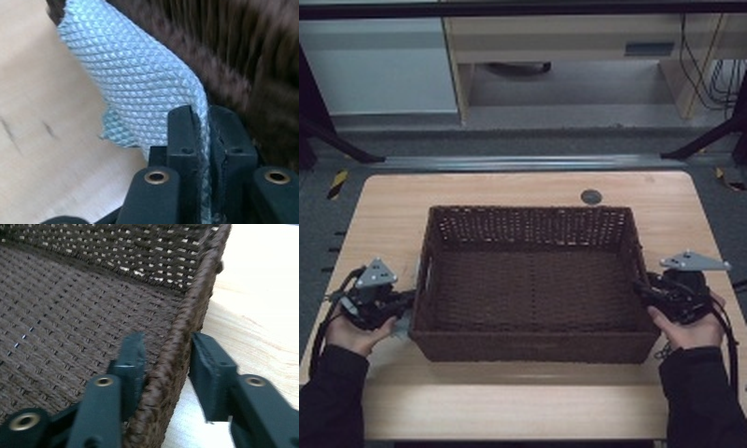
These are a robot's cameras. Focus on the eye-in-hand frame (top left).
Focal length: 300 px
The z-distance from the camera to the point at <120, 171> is 17.3 cm.
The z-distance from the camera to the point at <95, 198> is 16.6 cm.
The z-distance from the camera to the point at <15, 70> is 21.5 cm.
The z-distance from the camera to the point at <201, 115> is 9.7 cm.
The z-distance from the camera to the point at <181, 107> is 10.6 cm.
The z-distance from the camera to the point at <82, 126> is 18.9 cm.
